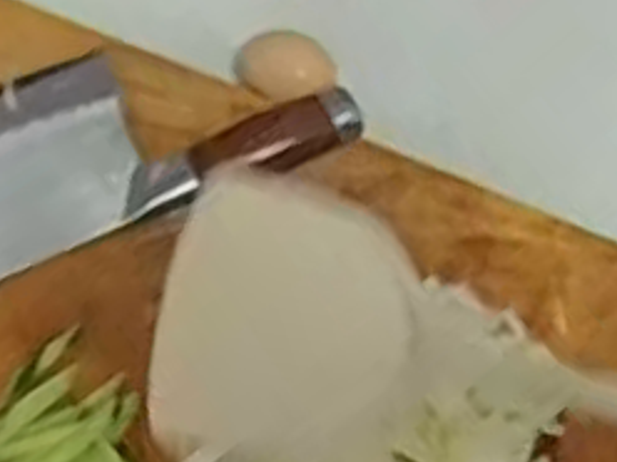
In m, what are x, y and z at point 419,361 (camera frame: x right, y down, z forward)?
(0.039, 0.046, 0.503)

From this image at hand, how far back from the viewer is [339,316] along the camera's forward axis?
0.496 meters

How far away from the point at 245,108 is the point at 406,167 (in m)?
0.087

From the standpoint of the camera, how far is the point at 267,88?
72.8 cm

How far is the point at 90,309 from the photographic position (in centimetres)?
65.6

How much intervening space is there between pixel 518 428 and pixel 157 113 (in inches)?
9.22

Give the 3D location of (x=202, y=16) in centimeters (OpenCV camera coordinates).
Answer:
(-6.2, -12.6, 81.7)

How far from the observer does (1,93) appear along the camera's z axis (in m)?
0.711

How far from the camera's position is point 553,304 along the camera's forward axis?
26.73 inches

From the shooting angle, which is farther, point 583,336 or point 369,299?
point 583,336

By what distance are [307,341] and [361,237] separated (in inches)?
1.66

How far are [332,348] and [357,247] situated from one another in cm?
3.8

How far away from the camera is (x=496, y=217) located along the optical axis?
695 mm

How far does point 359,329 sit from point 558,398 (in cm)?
18.1

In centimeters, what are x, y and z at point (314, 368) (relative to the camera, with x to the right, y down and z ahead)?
(0.2, 4.8, 50.1)

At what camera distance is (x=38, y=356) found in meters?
0.644

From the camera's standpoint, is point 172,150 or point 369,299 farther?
point 172,150

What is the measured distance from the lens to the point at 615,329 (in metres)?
0.676

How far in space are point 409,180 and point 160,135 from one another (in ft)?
0.412

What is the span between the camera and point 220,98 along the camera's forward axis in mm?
715
